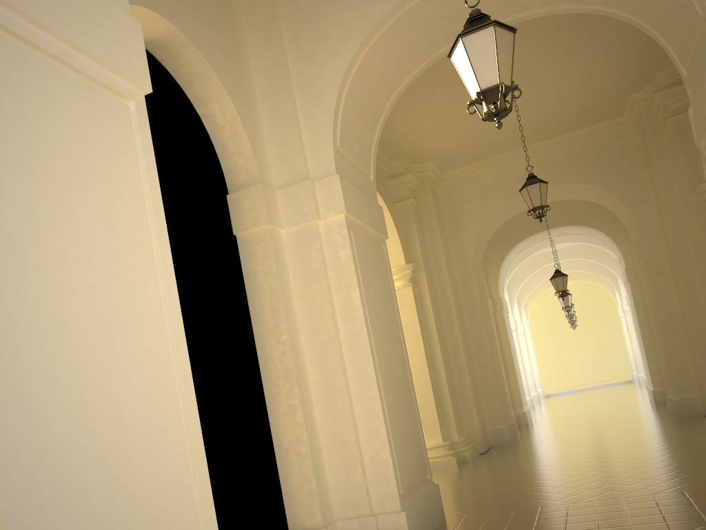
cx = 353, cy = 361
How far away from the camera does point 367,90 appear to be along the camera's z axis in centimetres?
696

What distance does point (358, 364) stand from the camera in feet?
20.8

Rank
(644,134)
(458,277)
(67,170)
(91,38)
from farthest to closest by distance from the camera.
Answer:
(458,277) > (644,134) > (91,38) > (67,170)

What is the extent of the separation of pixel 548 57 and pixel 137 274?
30.5 ft

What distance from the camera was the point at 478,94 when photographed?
13.9 feet

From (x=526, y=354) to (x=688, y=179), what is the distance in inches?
784

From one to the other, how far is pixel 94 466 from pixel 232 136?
181 inches

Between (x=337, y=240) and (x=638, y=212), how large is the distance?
940 cm

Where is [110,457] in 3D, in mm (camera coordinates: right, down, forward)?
(-1083, 428, 2698)

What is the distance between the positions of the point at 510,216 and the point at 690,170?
4.72 metres

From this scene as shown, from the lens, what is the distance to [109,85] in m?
3.22

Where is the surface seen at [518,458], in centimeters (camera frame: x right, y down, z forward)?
(314, 185, 1148)

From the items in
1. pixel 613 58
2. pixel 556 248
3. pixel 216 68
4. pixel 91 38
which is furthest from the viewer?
pixel 556 248

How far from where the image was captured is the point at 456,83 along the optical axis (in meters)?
10.2

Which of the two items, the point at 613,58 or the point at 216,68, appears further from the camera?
the point at 613,58

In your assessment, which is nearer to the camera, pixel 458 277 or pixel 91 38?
pixel 91 38

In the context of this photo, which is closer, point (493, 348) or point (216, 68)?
point (216, 68)

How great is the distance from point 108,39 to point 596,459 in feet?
29.1

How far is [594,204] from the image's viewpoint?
17.6 meters

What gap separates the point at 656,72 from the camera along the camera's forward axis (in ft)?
37.0

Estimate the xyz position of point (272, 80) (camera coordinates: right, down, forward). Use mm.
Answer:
(-876, -3061, 6583)

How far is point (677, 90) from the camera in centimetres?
1108

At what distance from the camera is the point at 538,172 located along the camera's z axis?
1382 cm
